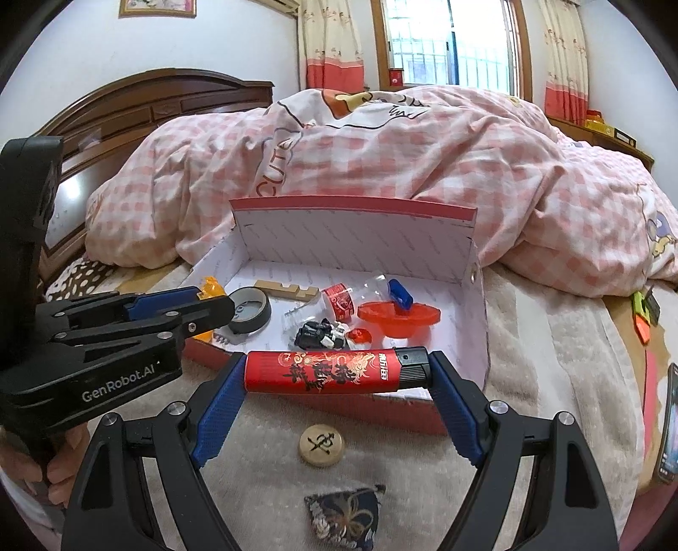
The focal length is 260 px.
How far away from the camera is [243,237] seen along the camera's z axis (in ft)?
1.05

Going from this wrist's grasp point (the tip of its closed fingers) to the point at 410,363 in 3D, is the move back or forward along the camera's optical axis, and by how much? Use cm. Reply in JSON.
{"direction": "back", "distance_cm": 2.3}

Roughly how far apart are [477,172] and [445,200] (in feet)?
0.17

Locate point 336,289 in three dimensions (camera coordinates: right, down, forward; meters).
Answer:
(-0.002, 0.004, 0.230)

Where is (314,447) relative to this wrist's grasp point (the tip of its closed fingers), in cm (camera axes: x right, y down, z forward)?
(-1.7, 7.1, 1.9)

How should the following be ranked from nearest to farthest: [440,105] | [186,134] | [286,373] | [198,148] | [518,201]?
1. [286,373]
2. [518,201]
3. [440,105]
4. [198,148]
5. [186,134]

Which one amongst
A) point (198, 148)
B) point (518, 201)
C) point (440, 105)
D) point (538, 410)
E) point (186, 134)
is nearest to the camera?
point (538, 410)

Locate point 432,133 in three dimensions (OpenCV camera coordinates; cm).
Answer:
(10.7, -17.3, 24.9)

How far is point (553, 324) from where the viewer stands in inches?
8.18

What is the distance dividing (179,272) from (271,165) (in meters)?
0.21

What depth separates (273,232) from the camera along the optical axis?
11.88 inches

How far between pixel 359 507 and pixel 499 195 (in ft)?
0.97

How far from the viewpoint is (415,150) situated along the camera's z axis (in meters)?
0.26

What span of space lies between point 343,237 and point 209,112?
1.49 metres

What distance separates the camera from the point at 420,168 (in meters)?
0.25

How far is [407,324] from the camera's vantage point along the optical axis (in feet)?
0.66

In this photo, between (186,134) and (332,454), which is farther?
(186,134)

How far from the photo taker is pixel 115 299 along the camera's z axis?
123 mm

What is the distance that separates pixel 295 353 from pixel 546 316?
0.882 ft

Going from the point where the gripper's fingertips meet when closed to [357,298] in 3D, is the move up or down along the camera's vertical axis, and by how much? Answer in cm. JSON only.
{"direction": "up", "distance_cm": 2.4}

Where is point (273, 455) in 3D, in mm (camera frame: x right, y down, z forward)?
(-47, 123, 154)

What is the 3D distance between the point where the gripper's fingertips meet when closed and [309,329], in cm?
7.8

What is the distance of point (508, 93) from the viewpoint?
1710 millimetres

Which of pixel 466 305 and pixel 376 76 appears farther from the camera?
pixel 376 76

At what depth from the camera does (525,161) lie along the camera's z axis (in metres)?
0.22

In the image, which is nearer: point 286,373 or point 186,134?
point 286,373

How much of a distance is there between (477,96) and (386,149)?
1.279 ft
